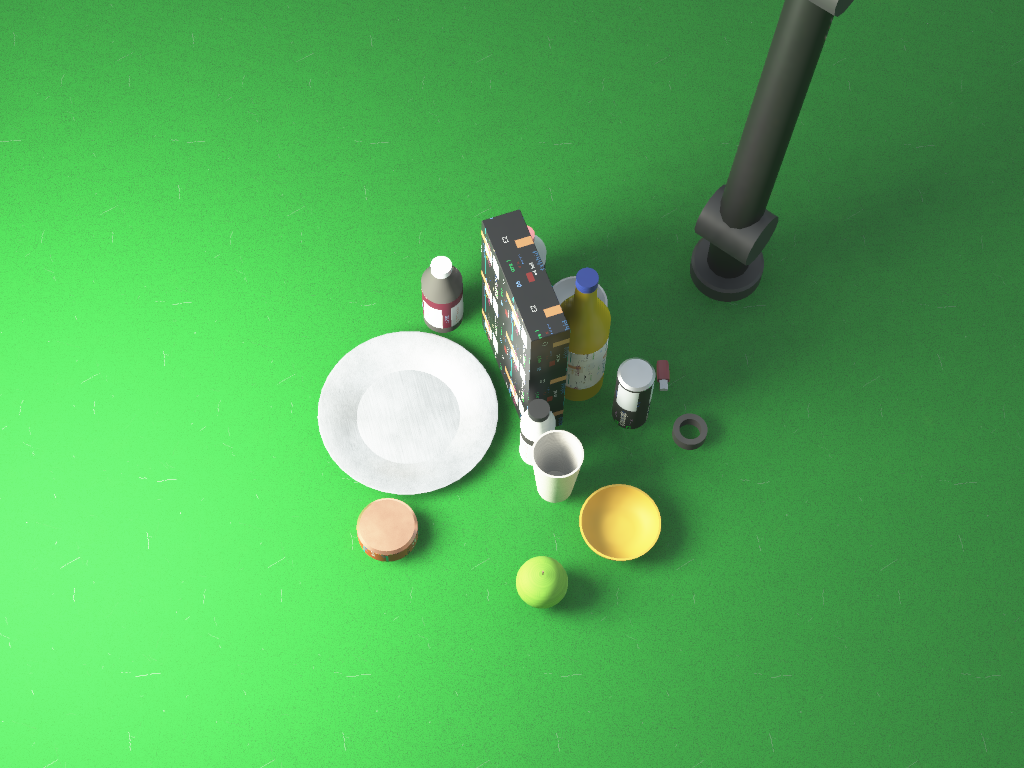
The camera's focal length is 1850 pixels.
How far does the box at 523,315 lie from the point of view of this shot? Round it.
8 feet.

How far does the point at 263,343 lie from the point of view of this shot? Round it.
9 feet.

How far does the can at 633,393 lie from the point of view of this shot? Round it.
8 feet.

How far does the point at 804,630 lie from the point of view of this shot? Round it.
8 feet.

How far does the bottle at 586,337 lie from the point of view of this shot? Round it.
8 feet.

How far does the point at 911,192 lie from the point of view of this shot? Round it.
9 feet.

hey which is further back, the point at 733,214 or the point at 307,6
The point at 307,6.

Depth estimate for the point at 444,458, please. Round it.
9 feet.

